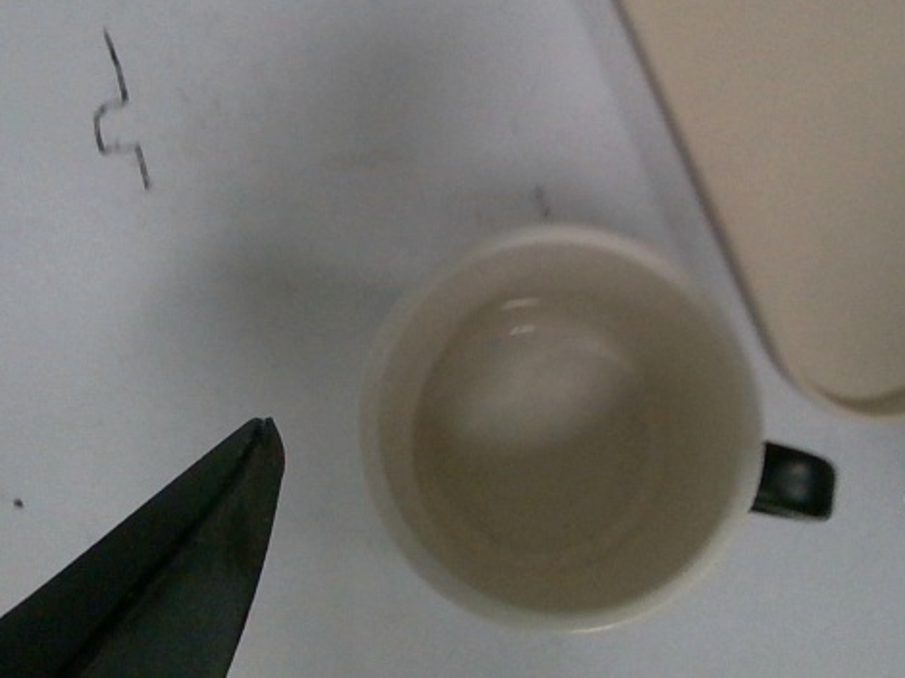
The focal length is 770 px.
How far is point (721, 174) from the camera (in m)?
0.291
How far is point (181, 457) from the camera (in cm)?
25.4
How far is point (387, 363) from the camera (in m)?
0.186
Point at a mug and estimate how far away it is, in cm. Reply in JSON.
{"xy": [568, 455], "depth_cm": 25.8}
